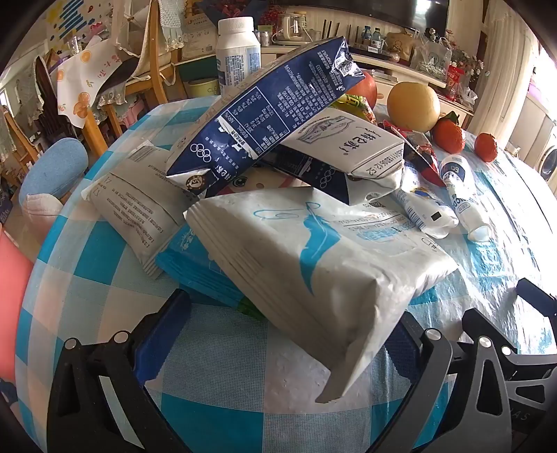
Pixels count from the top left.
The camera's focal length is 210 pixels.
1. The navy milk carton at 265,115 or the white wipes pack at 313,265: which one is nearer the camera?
the white wipes pack
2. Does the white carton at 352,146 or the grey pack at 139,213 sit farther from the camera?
the grey pack
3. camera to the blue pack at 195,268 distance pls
0.104 metres
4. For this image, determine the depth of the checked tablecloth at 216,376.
0.087 metres
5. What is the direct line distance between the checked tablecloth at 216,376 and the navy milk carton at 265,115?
0.138 metres
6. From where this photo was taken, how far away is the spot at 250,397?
0.081 metres
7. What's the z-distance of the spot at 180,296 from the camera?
0.097 metres
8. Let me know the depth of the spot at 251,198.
0.098 metres
